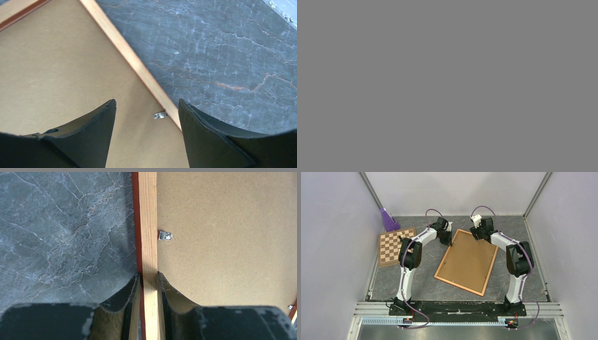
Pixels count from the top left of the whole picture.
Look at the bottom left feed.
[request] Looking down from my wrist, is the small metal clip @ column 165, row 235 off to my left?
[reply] no
